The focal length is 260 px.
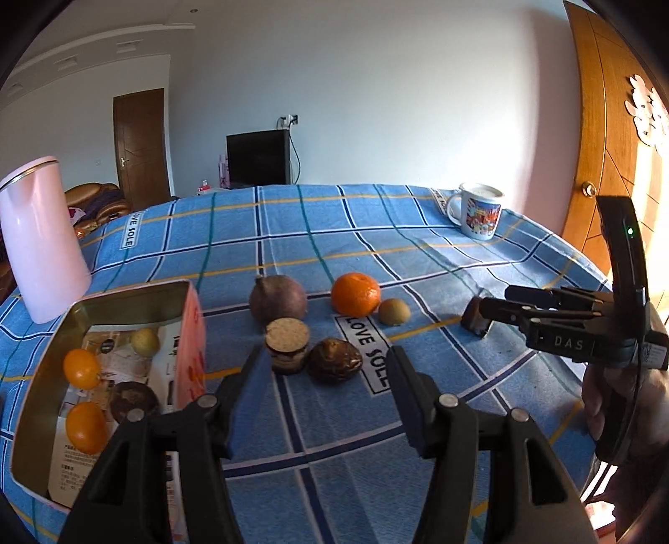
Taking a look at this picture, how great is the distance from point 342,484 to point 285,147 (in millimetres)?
1671

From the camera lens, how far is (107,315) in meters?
0.190

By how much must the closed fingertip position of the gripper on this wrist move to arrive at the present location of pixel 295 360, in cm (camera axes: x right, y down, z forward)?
(-2.2, 1.7, 4.3)

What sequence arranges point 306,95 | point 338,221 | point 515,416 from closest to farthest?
point 515,416
point 338,221
point 306,95

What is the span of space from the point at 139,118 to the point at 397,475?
4670 mm

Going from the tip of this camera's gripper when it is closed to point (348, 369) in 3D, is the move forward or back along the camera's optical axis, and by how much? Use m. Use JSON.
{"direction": "forward", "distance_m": 0.038}

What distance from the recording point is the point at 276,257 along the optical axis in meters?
0.335

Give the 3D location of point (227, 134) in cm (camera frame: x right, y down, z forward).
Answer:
(-97.8, -149.2, 204.5)

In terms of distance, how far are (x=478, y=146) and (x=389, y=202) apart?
33.55 inches

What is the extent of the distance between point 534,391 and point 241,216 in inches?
17.73

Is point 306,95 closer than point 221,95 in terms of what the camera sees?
Yes

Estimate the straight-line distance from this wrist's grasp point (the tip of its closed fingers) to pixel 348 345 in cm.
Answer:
5.6

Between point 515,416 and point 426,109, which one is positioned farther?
point 426,109

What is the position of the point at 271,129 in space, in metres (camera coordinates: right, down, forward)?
(-0.423, -1.206, 1.661)

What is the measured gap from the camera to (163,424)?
6.1 centimetres

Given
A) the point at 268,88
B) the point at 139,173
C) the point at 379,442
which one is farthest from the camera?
the point at 139,173

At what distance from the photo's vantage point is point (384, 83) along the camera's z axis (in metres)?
1.012

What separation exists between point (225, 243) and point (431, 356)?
0.315 m

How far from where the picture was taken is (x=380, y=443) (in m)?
0.135

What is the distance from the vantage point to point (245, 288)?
273mm

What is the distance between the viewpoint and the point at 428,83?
0.875m

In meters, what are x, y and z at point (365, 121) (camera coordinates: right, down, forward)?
(0.212, -0.922, 1.201)

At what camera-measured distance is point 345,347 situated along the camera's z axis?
7.07 inches

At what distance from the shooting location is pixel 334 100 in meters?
1.245

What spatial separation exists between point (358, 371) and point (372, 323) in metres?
0.060

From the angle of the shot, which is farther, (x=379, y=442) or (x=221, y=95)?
(x=221, y=95)

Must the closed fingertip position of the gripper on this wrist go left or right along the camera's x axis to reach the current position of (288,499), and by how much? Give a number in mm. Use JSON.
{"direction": "left", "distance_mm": 21}
